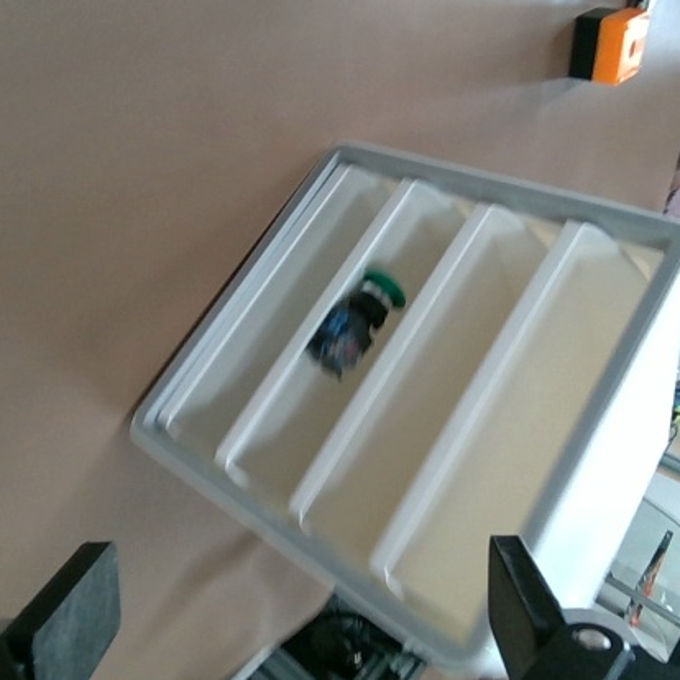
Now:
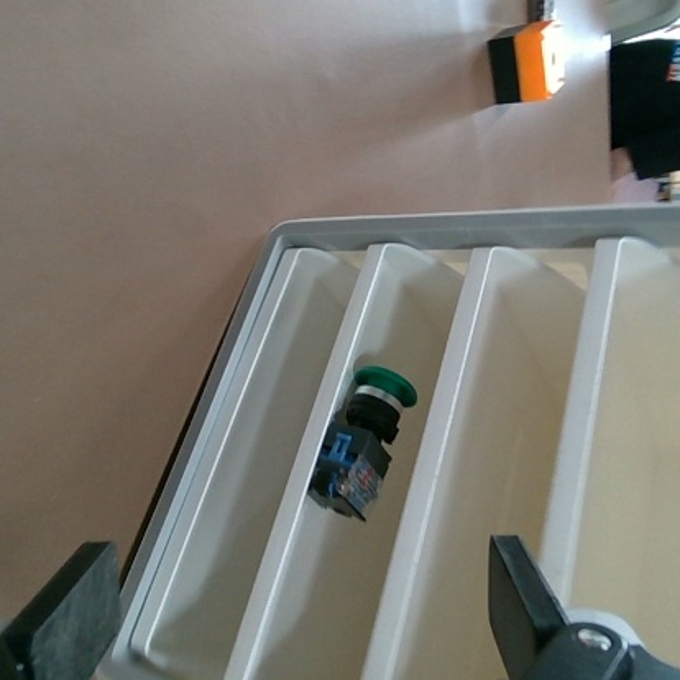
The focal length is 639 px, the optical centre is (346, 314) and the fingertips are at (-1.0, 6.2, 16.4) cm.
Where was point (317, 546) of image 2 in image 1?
[304, 387]
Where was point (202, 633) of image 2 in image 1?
[208, 424]
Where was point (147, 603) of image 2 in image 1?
[175, 392]
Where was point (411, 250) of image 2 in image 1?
[433, 191]
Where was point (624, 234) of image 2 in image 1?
[588, 221]
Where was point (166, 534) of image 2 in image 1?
[197, 352]
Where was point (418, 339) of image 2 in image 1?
[423, 259]
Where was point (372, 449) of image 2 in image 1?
[360, 329]
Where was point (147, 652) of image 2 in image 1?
[167, 426]
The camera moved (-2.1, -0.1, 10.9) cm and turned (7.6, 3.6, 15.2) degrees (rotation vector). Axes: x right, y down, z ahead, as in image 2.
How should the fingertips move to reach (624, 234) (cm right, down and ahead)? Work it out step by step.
In image 1: (588, 221)
Lens distortion: small
Without the rotation = (588, 221) rotated by (-7.6, -3.6, -15.2) degrees = (520, 254)
Parallax in x = 520 - 624 = -104 px
Pixels from centre = 520 - 346 = 174 px
Depth = (focal length × move right - pixels from centre × move ahead) / parallax = (639 × (-2.1) - 174 × 10.9) / (-104) = (-1341.9 - 1896.6) / (-104) = -3238.5 / (-104) = 31.1 cm
Right of the camera = (x - centre x) × depth / focal length = (624 - 346) × 31.1 / 639 = 13.5 cm
Down from the camera = (y - centre y) × depth / focal length = (234 - 314) × 31.1 / 639 = -3.9 cm
Offset = (right, down, depth) - fingertips = (13.5, -3.9, 31.1) - (-1.0, 6.2, 16.4) = (14.5, -10.1, 14.7) cm
If I closed now, would that point be between the fingertips? no
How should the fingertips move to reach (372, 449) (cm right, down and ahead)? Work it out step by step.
In image 1: (360, 329)
Lens distortion: small
Without the rotation = (360, 329) rotated by (-7.6, -3.6, -15.2) degrees = (335, 415)
Parallax in x = 335 - 372 = -37 px
Pixels from centre = 335 - 346 = -11 px
Depth = (focal length × move right - pixels from centre × move ahead) / parallax = (639 × (-2.1) - (-11) × 10.9) / (-37) = (-1341.9 - (-119.9)) / (-37) = -1222 / (-37) = 33.0 cm
Right of the camera = (x - centre x) × depth / focal length = (372 - 346) × 33.0 / 639 = 1.3 cm
Down from the camera = (y - centre y) × depth / focal length = (449 - 314) × 33.0 / 639 = 7.0 cm
Offset = (right, down, depth) - fingertips = (1.3, 7.0, 33.0) - (-1.0, 6.2, 16.4) = (2.3, 0.8, 16.6) cm
If I closed now, would that point be between the fingertips? no
